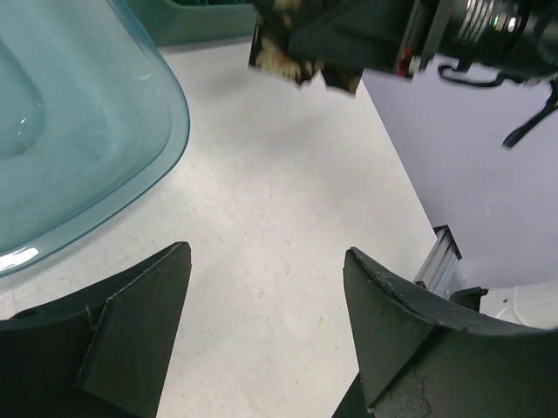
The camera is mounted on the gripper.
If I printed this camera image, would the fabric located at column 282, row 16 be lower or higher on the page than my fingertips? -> higher
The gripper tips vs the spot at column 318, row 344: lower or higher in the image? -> higher
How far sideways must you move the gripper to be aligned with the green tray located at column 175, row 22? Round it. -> left by 11 cm
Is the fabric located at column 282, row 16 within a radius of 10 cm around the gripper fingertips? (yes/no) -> no
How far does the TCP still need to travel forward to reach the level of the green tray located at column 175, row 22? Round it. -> 31 cm
